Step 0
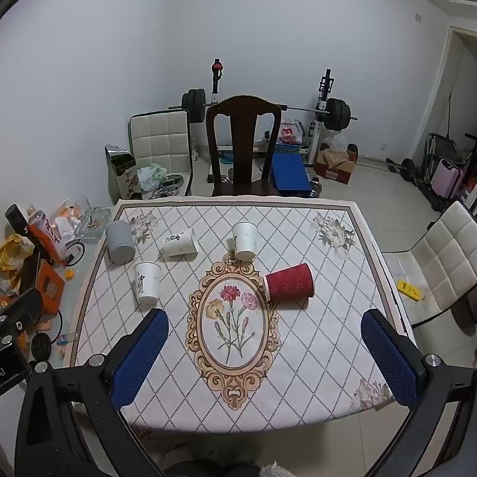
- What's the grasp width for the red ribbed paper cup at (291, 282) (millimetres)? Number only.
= 71
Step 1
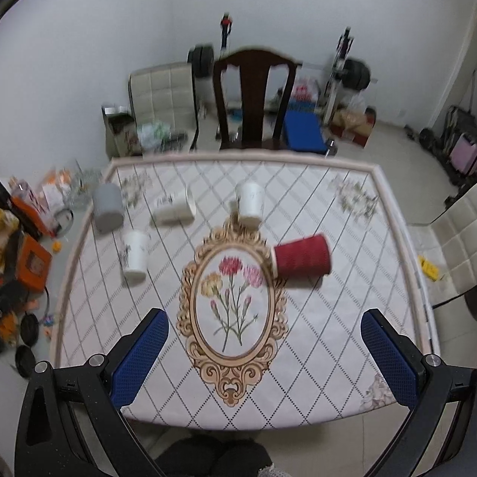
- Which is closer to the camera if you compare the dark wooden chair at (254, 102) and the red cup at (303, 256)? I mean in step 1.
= red cup
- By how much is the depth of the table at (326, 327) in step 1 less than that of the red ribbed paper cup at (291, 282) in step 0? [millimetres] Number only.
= 91
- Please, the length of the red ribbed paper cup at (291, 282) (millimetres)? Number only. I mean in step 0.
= 110
